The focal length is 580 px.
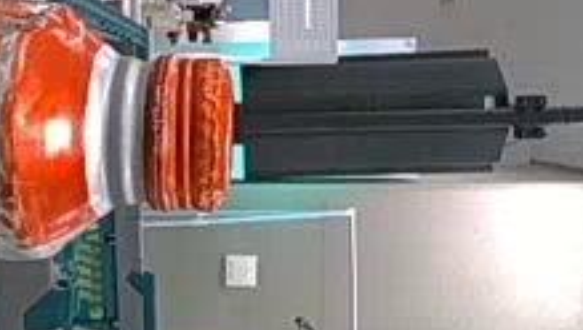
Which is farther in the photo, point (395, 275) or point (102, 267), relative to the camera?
point (395, 275)

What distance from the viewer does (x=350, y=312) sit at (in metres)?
2.411

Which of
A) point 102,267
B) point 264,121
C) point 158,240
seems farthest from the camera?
point 158,240

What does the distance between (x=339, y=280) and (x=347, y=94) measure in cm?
104.3

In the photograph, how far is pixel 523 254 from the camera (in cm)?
246.0

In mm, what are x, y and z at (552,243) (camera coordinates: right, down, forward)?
(989, 297, 2470)

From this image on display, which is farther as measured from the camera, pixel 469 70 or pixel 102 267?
pixel 469 70

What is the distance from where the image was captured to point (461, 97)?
5.327ft

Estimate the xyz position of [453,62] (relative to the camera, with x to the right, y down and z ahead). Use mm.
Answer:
(442, -289, 1694)

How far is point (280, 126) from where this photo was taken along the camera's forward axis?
1.537m

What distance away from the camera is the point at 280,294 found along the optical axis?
7.845 feet

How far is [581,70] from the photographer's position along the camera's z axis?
9.506ft

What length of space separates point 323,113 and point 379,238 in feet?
3.179

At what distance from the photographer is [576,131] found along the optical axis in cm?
291.1

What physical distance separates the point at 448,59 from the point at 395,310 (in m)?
1.134

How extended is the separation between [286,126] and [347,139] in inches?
7.40

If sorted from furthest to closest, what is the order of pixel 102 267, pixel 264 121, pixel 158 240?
pixel 158 240
pixel 264 121
pixel 102 267

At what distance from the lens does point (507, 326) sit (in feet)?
8.150

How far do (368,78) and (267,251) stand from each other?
98.4cm

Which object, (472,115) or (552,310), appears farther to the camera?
(552,310)

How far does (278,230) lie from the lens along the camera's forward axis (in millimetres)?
2364

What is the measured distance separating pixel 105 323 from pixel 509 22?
3.360 metres

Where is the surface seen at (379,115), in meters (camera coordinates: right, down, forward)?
(0.221, -0.131, 1.565)
